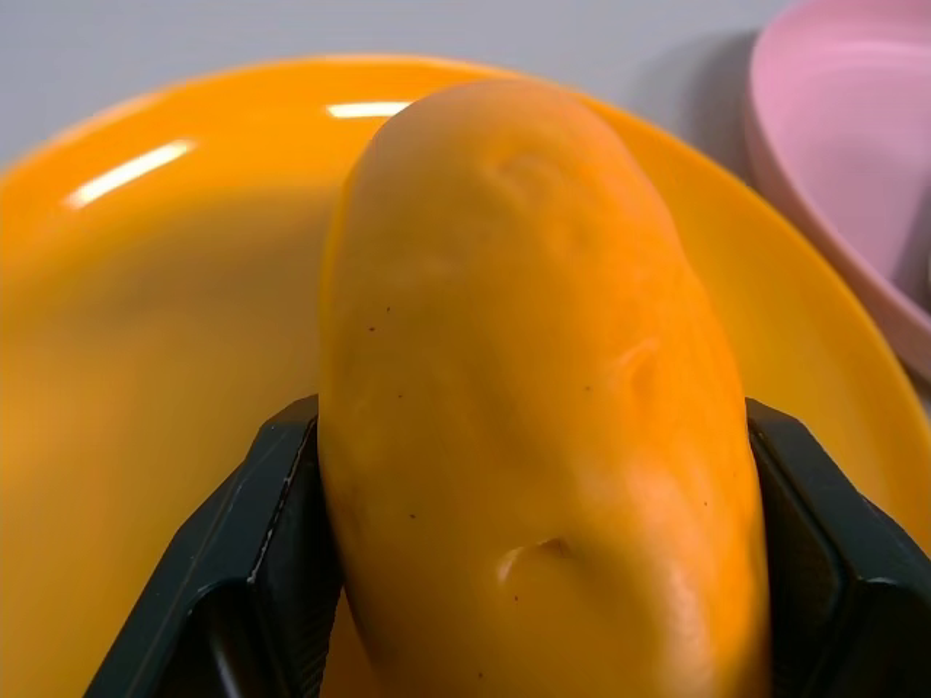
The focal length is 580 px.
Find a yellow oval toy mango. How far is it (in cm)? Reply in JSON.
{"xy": [541, 473], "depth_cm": 5.8}
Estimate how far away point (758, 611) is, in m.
0.064
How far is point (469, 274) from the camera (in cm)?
6.3
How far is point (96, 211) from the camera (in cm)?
12.4
